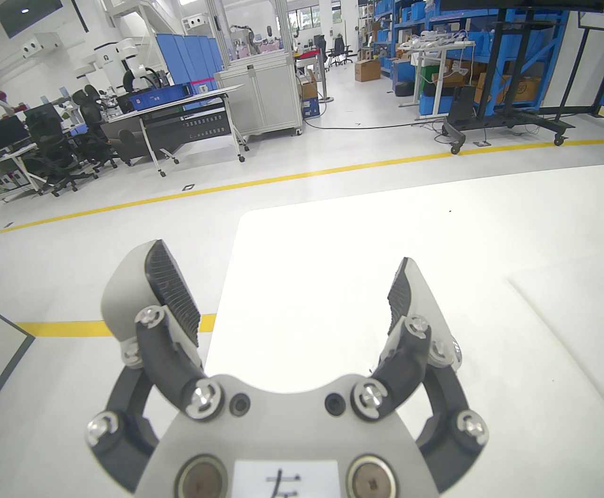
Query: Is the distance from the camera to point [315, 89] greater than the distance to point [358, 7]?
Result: No
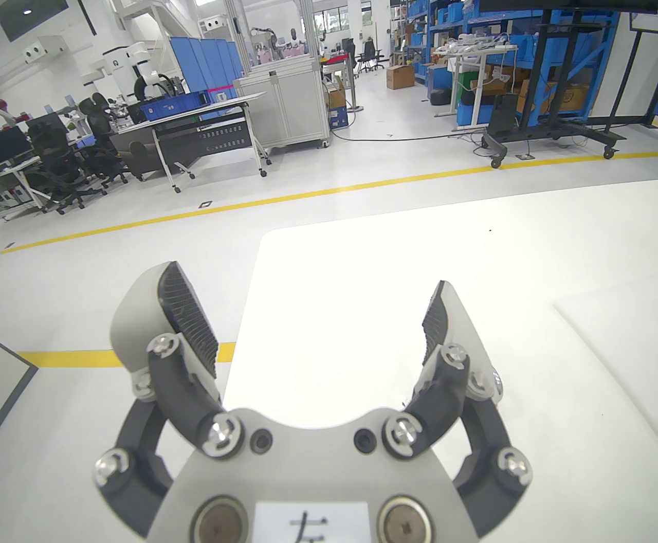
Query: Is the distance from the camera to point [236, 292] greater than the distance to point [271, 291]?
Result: Yes
